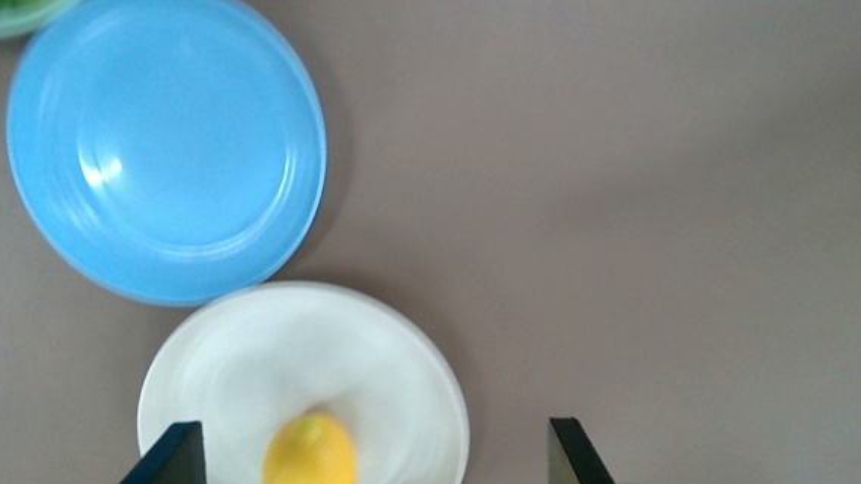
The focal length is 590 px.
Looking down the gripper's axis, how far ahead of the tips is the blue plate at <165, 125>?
~21.9 cm
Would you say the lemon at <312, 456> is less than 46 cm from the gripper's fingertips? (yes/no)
yes
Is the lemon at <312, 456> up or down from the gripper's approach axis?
down
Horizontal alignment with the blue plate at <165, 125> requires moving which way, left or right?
left
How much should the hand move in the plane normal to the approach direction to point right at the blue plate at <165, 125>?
left 14.6 cm, up 9.4 cm
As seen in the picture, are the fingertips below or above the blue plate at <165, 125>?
below
